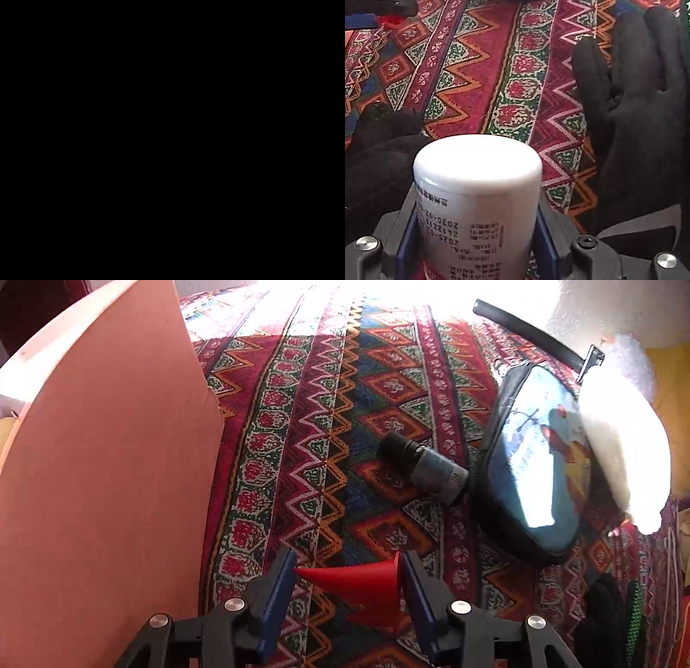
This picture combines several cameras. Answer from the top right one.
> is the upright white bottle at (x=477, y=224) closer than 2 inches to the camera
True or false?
false
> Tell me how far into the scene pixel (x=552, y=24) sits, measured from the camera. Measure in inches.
around 7.4 inches
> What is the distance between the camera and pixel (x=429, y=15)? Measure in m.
around 0.245 meters
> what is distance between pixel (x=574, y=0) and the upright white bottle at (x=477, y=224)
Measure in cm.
around 17.7 centimeters
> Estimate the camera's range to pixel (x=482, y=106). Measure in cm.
around 18.2 centimeters
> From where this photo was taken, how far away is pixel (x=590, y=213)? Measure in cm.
around 13.2 centimeters
